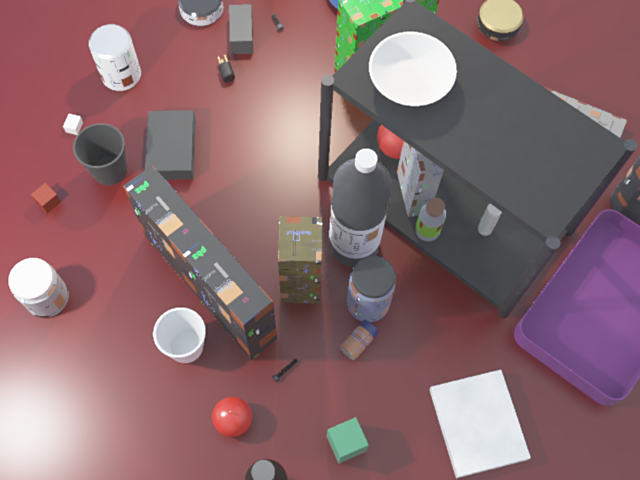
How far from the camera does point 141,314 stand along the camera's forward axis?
1.41m

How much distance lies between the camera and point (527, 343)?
4.510 ft

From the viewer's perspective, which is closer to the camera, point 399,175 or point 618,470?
point 618,470

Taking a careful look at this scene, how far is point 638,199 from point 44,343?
3.352ft

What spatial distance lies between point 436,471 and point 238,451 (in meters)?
0.31

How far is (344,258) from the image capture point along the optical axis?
1.43 m

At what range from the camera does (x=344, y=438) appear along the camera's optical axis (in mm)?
1281

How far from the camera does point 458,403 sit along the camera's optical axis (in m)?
1.34

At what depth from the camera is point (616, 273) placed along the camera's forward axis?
145.5 cm

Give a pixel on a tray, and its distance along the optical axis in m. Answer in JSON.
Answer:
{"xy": [592, 312], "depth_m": 1.426}

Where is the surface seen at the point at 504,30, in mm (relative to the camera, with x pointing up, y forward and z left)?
(401, 1612, -353)

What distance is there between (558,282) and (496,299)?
0.390 feet

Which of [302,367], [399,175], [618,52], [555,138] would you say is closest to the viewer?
[555,138]

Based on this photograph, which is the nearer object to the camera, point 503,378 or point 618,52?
point 503,378

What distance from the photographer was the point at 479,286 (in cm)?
142.7

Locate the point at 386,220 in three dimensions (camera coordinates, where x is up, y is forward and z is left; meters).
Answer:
(0.034, 1.473, -0.116)

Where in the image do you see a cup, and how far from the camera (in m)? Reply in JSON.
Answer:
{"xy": [180, 334], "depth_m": 1.397}

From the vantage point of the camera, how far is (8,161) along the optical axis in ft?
4.99

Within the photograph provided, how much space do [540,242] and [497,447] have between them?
36.6 centimetres
